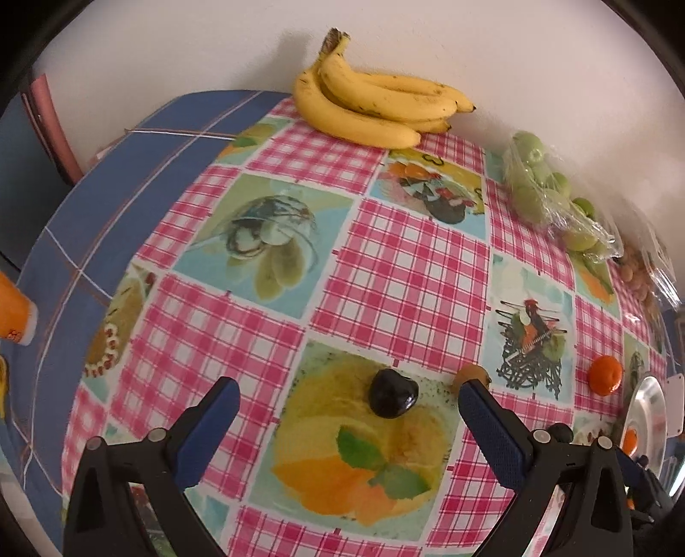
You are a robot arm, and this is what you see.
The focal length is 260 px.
Depth difference? point (346, 384) vs. point (470, 393).
(1) 3.8 centimetres (2) 1.4 centimetres (3) 2.3 centimetres (4) 6.2 centimetres
4
Please identify which of point (248, 356) and point (341, 265) is nearest the camera.
(1) point (341, 265) (2) point (248, 356)
2
What is the direct line distance between point (174, 177) and point (297, 283)?
(1) 13.9 centimetres (2) 9.6 centimetres (3) 19.9 centimetres
3
Verify: point (174, 177) has smaller depth from the camera than point (297, 283).
(1) No (2) Yes
1
Camera distance of point (562, 336)?
(1) 32.1 centimetres (2) 18.5 centimetres (3) 6.2 centimetres (4) 10.7 centimetres
2
distance point (248, 356) and point (562, 336)
(1) 26.8 centimetres (2) 50.8 centimetres (3) 14.1 centimetres
1
